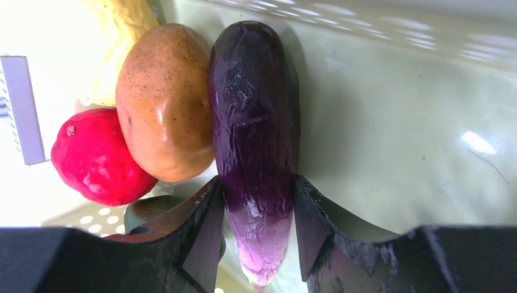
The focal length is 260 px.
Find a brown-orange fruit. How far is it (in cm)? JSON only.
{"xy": [161, 104], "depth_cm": 12.5}
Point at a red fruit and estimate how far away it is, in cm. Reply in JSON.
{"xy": [94, 159], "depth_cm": 16.9}
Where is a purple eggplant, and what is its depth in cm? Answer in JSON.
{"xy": [253, 110], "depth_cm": 10.9}
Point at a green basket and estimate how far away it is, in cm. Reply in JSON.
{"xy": [396, 122], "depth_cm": 11.4}
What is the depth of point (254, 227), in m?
0.131
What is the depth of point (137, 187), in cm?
18.2
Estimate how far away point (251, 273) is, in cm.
15.0
